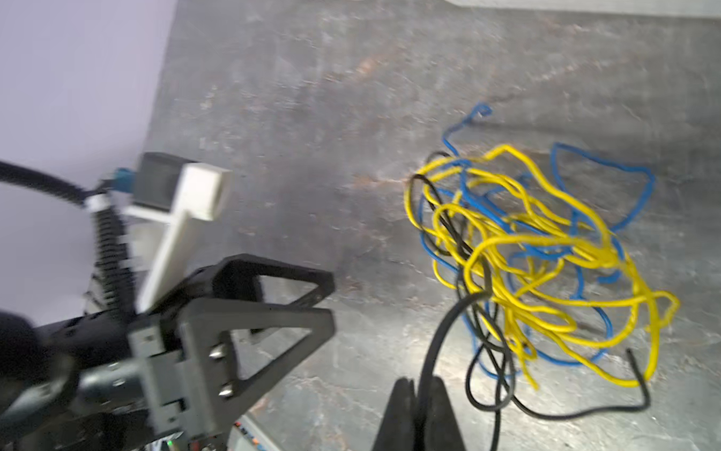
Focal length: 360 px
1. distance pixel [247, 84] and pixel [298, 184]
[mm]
155 millimetres
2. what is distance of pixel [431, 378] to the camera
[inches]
It's roughly 3.6 inches from the lens.
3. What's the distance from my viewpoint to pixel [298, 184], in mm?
Estimated at 377 millimetres.
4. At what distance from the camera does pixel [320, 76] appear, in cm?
It's roughly 36.5 centimetres from the lens.
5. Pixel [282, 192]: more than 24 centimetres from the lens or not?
Yes.
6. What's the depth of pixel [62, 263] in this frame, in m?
Approximately 0.648 metres.
